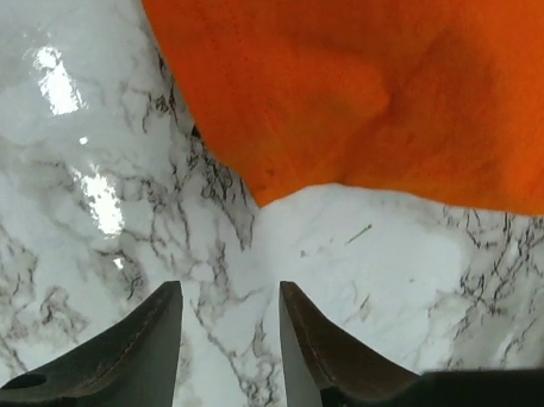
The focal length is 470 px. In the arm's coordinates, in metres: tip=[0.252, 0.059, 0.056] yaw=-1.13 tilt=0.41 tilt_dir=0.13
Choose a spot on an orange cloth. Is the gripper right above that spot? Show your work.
Orange cloth: at (450, 73)
Where the gripper would land: (217, 228)
Offset right in the image ≈ 0.057 m
Offset up in the image ≈ 0.067 m
Image right, in the arm's axes = (cos(yaw), sin(yaw)) = (cos(-1.13), sin(-1.13)) = (0.427, -0.904)
Image up, in the arm's axes = (-sin(yaw), cos(yaw)) = (0.904, 0.427)
Move = offset right · image right + offset up · image up = 0.057 · (0.427, -0.904) + 0.067 · (0.904, 0.427) = (0.085, -0.023) m
New position = tip + move = (0.252, 0.059) + (0.085, -0.023) = (0.337, 0.036) m
Length of the move = √(0.085² + (-0.023)²) = 0.088 m
Lined up (within 0.02 m)? 0.088 ≥ 0.02, so no
